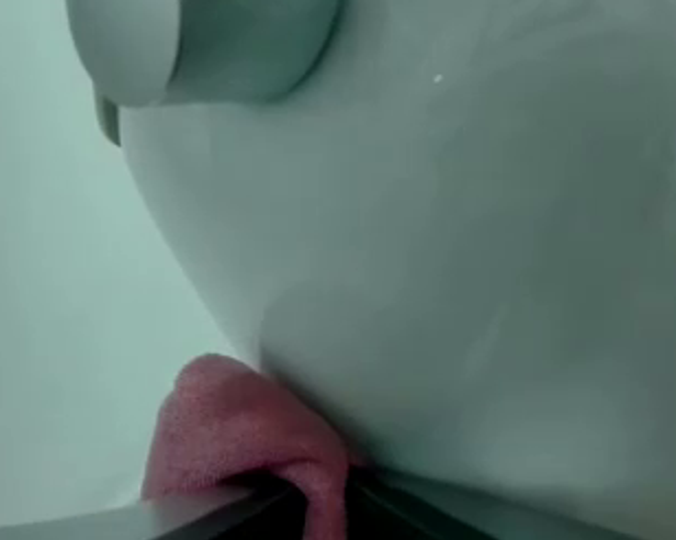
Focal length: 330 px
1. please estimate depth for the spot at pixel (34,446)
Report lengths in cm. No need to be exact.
about 17cm
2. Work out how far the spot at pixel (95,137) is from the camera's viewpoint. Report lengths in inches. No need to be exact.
about 9in
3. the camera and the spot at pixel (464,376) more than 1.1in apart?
yes
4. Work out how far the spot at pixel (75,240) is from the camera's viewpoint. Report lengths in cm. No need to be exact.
about 22cm
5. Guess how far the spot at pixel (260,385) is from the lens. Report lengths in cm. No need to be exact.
about 9cm
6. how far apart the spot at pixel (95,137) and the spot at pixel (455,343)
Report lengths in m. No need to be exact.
about 0.31m
